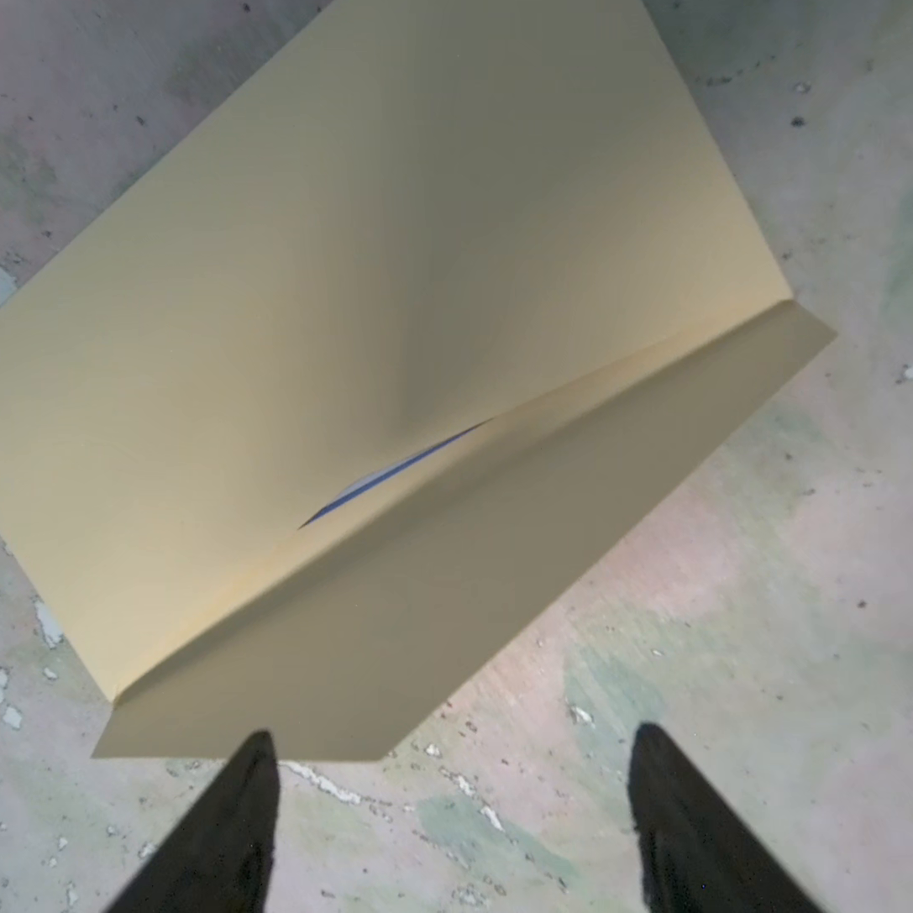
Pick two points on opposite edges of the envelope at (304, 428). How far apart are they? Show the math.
Real size ≈ 22.2 cm
Edges: (71, 642), (683, 81)
Size in the image = √((683 - 71)² + (642 - 81)²) = 830 px
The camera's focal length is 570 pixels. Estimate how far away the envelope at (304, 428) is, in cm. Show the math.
Depth = focal length · real size / size in the image = 570 · 22.2 / 830 = 15.2 cm
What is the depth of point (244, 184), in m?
0.14
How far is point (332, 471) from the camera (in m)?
0.15
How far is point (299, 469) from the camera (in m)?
0.15
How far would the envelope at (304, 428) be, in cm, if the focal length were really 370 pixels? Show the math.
Depth = focal length · real size / size in the image = 370 · 22.2 / 830 = 9.9 cm
